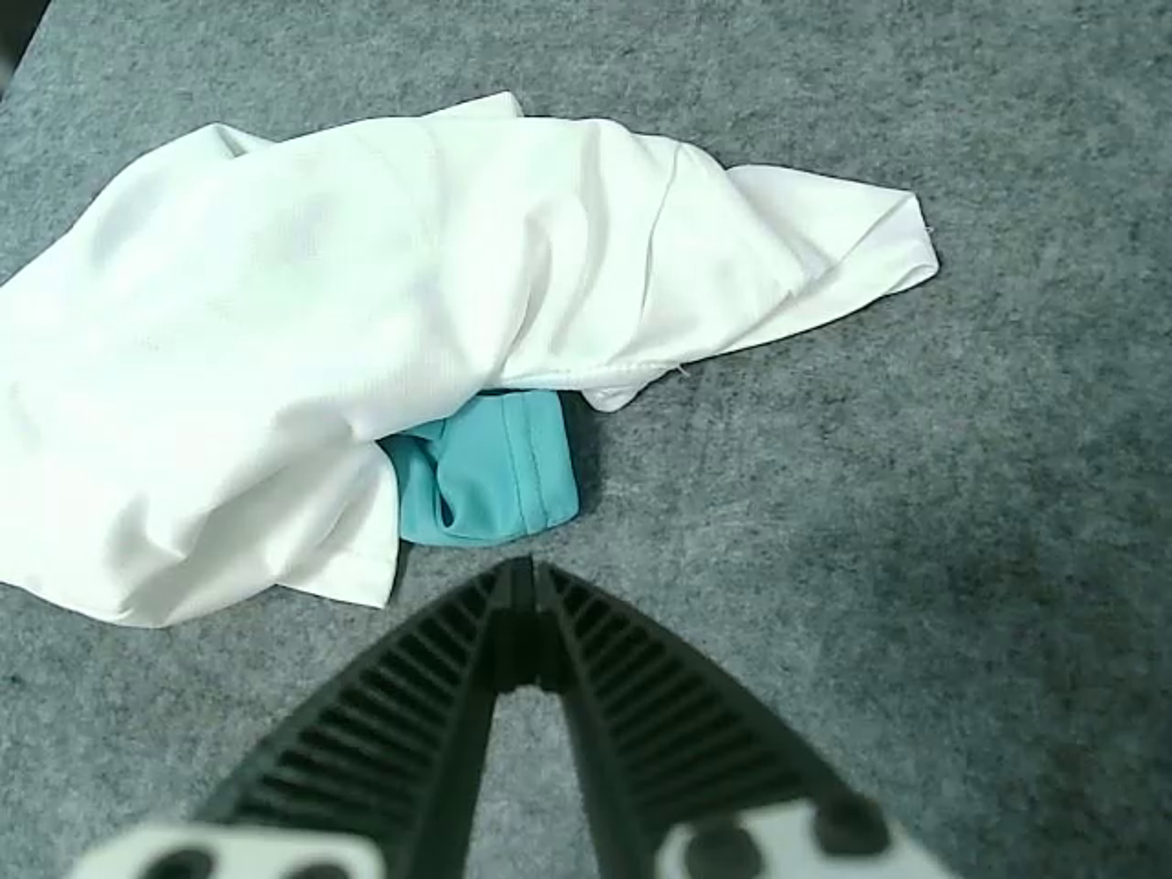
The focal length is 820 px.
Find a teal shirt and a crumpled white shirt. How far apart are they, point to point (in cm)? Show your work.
Teal shirt: pixel (491, 467), depth ≈ 25.2 cm
Crumpled white shirt: pixel (332, 312), depth ≈ 24.4 cm
Gap in the image plane ≈ 6.5 cm
Depth gap = 25.2 − 24.4 = 0.8 cm
Straight-line distance = √(gap in the image plane² + depth gap²) = √(6.5² + 0.8²) = 6.5 cm
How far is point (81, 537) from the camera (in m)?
0.228
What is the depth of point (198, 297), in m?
0.248
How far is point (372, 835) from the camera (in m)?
0.079
